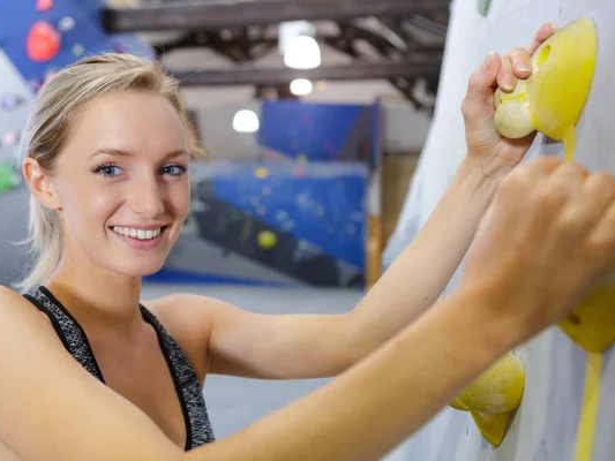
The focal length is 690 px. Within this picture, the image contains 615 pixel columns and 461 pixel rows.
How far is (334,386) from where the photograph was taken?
509 mm

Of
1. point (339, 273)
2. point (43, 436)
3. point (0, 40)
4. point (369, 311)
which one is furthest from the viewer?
point (339, 273)

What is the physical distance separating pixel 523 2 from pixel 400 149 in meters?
7.17

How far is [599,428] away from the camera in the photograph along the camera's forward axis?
60 centimetres

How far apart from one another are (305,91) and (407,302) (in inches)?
242

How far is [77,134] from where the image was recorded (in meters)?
0.93

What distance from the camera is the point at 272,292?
22.6ft

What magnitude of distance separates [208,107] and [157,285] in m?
2.09

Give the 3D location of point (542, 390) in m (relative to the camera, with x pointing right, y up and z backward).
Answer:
(0.25, -0.17, -0.75)

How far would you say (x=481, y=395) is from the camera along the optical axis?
0.80 m

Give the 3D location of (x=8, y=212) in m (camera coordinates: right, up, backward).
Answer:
(-1.77, 0.11, -4.06)

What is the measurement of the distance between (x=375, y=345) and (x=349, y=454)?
480mm

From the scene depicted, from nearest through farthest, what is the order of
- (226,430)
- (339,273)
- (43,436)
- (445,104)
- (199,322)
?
1. (43,436)
2. (199,322)
3. (445,104)
4. (226,430)
5. (339,273)

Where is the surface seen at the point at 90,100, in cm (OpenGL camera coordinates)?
(-29, 17, -92)

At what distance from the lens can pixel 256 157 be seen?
7534 mm

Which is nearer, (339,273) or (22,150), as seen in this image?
(22,150)

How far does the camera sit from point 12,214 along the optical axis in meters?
4.07

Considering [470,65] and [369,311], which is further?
[470,65]

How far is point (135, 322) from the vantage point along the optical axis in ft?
3.51

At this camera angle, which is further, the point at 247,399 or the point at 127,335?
the point at 247,399

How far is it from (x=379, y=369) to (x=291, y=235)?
272 inches

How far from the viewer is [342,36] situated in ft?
27.4

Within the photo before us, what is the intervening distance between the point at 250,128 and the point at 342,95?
2.08 metres
